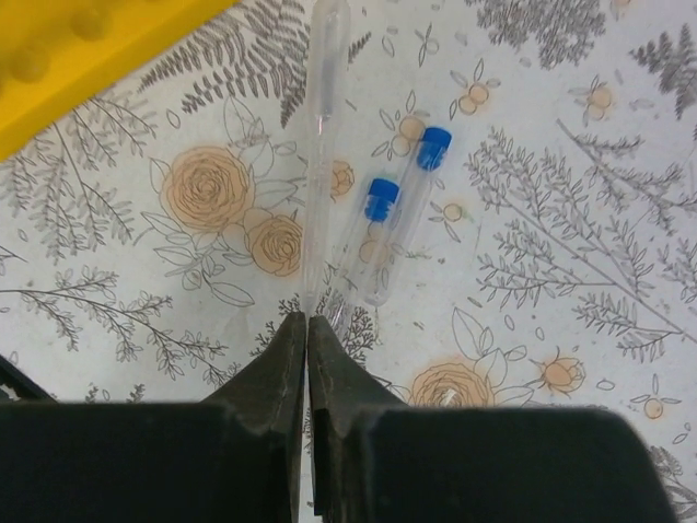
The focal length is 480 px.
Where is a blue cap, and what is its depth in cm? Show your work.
Position in the image: (436, 141)
Edges: (423, 169), (442, 128)
Span in the image = sqrt((442 - 423)^2 + (169 - 128)^2) = 45 px
True span ≈ 1.9 cm
Distance from the camera = focal length * true span / span in the image = 480 * 1.9 / 45 = 20.3 cm
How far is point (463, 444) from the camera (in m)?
0.032
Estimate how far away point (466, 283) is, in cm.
21.8
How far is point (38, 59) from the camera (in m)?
0.197
